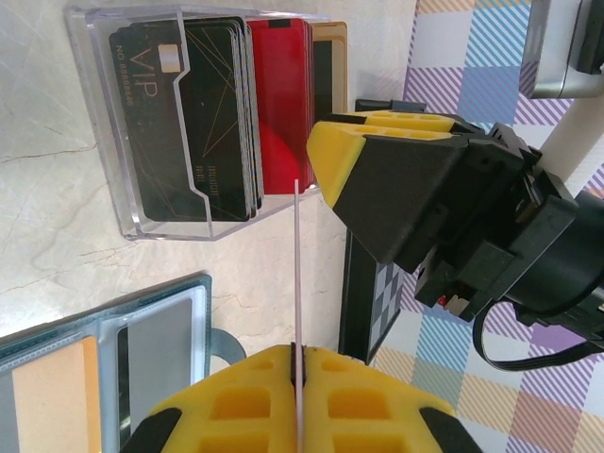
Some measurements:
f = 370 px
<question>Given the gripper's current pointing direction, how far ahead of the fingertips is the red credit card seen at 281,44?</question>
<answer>Something like 13.4 cm.</answer>
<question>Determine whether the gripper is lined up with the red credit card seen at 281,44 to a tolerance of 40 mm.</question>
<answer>no</answer>
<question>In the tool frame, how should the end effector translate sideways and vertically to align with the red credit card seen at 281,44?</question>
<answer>The gripper should go 0.8 cm to the left and 7.4 cm up.</answer>
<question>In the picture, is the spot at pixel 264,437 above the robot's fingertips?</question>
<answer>No.</answer>
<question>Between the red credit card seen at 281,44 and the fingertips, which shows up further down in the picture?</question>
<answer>The fingertips are further down in the picture.</answer>
